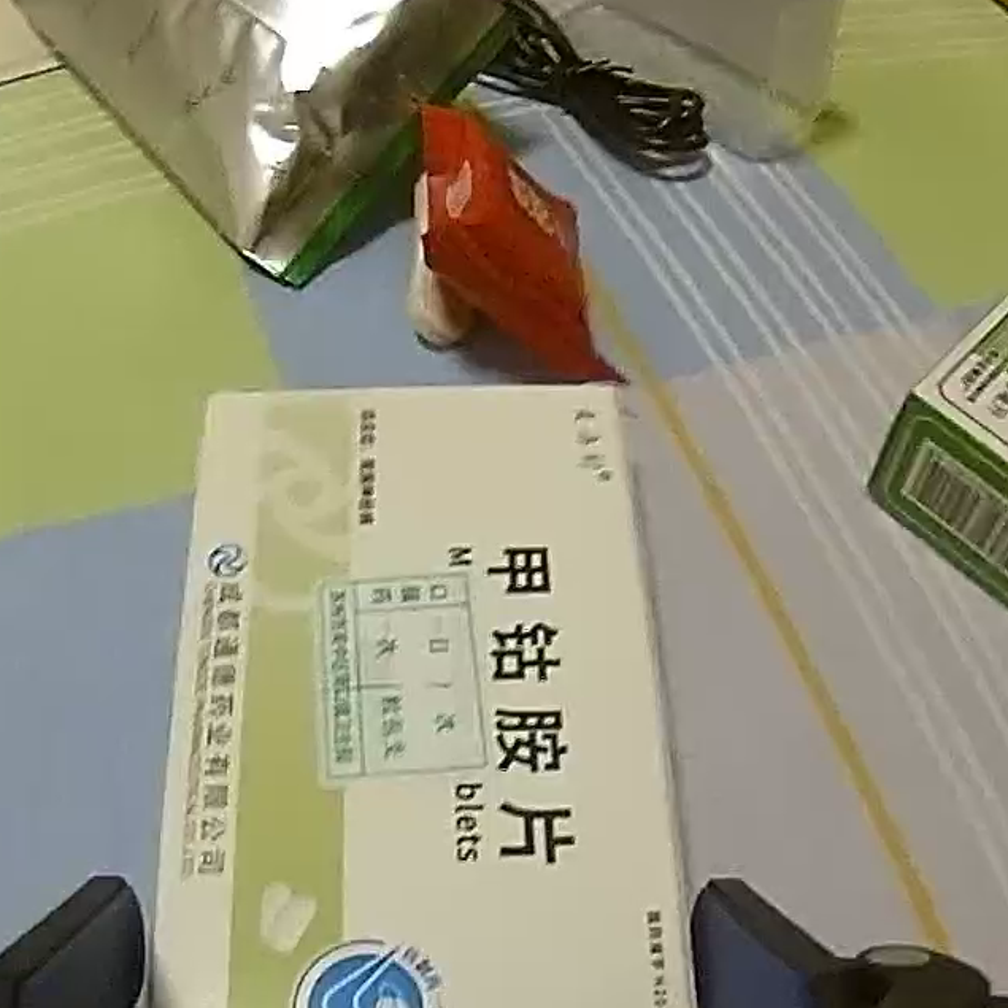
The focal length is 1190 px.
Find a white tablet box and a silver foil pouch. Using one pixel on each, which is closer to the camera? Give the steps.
White tablet box: at (429, 773), depth ≈ 15.4 cm
Silver foil pouch: at (256, 26), depth ≈ 24.2 cm
Comparison: 15.4 < 24.2
Answer: white tablet box
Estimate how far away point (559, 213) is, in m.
0.242
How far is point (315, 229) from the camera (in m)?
0.248
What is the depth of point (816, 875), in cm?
18.0
